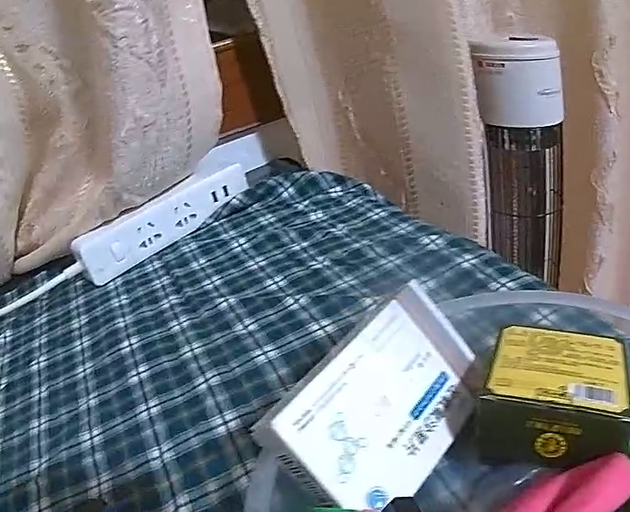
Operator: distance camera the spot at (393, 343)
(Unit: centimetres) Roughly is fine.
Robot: Depth: 22 cm.
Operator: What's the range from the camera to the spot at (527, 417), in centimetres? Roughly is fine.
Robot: It's 18 cm away.
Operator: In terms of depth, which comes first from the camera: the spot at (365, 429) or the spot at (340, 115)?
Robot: Going with the spot at (365, 429).
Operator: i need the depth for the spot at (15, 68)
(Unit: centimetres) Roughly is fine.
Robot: Roughly 44 cm.
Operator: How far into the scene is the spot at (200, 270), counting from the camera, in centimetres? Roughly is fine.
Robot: That's 43 cm.
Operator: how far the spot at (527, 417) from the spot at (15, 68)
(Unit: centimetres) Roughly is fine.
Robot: Close to 52 cm.
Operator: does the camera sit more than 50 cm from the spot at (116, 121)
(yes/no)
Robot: No.
